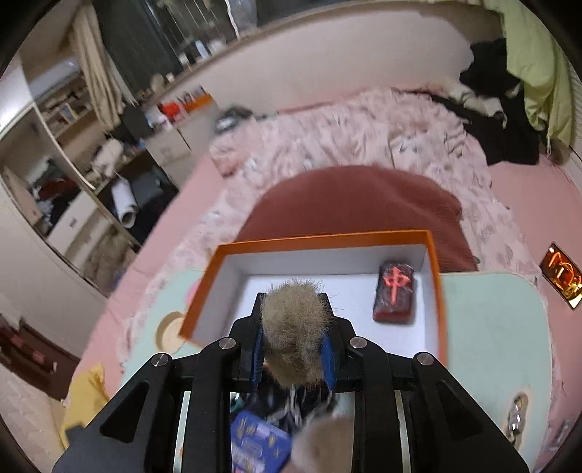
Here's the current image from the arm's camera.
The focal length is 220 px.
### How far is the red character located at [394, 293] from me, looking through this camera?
19.9 cm

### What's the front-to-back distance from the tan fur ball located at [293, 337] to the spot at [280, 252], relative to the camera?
16.4 cm

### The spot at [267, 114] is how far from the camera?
112.6 cm

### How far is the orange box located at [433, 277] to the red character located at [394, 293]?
4.1 cm

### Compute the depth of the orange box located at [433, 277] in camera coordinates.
17.4 cm

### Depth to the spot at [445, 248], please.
21.7 cm

